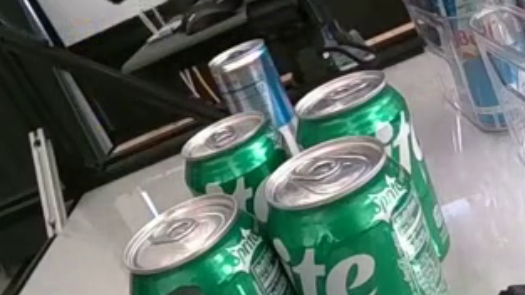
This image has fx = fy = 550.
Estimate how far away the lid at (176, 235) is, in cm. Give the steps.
True span ≈ 5.2 cm
Edge pixels: (128, 265), (235, 201)
Apparent span = √((235 - 128)² + (265 - 201)²) = 125 px
Distance = focal length · true span / apparent span = 550 · 5.2 / 125 = 22.9 cm
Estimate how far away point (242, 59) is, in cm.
39.2
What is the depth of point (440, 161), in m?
0.47
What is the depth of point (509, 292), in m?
0.10
